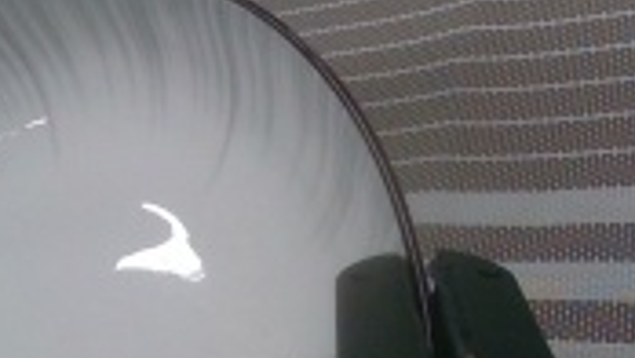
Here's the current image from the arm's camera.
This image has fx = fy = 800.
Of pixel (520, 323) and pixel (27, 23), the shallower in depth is pixel (520, 323).
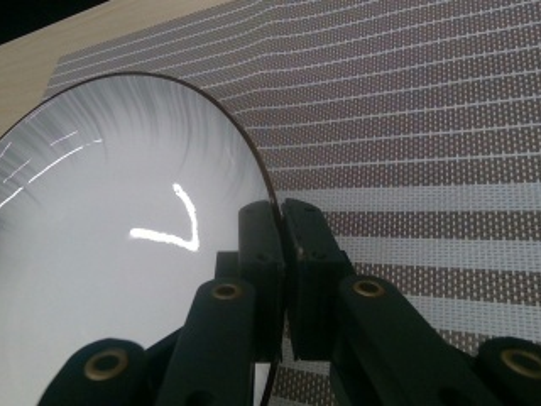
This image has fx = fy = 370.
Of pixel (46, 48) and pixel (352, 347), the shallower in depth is pixel (352, 347).
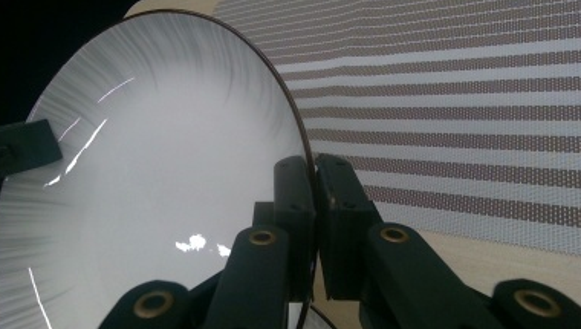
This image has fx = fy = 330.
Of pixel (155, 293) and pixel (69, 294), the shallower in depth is pixel (155, 293).
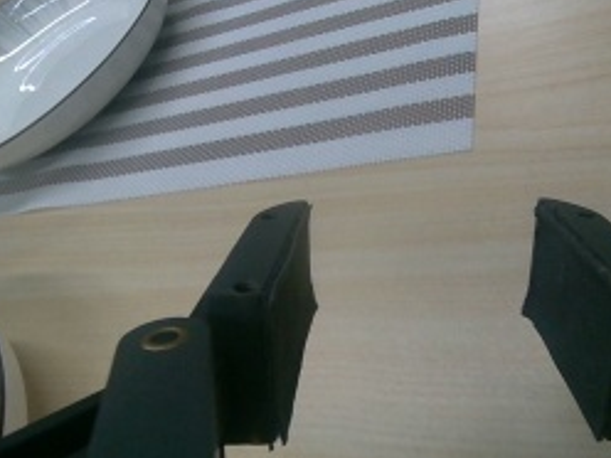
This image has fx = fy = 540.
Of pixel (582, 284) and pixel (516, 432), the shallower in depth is pixel (582, 284).
